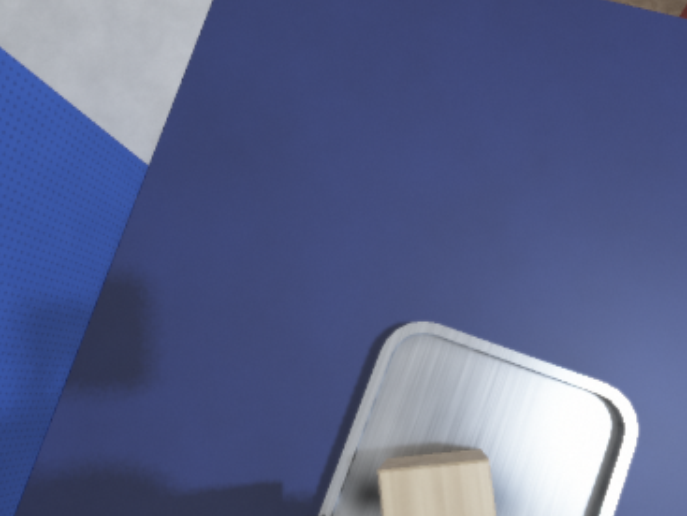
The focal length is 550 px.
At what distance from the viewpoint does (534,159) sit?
21.8cm

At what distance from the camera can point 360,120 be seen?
23.5 centimetres

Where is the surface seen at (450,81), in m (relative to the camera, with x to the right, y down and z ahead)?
(0.045, -0.072, 0.232)

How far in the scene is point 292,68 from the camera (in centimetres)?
24.6

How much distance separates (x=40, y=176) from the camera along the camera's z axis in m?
0.662

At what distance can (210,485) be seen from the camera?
8.17 inches

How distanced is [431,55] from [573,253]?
0.332 feet

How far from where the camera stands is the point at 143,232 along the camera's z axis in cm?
23.9

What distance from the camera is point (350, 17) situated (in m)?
0.247

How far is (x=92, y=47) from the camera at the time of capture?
1046 millimetres

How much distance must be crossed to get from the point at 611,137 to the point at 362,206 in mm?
103

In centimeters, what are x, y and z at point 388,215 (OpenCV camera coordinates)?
(1.9, -1.6, 22.2)

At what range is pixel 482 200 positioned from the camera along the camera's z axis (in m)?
0.217

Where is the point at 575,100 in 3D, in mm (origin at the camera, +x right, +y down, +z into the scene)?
(94, -63, 221)
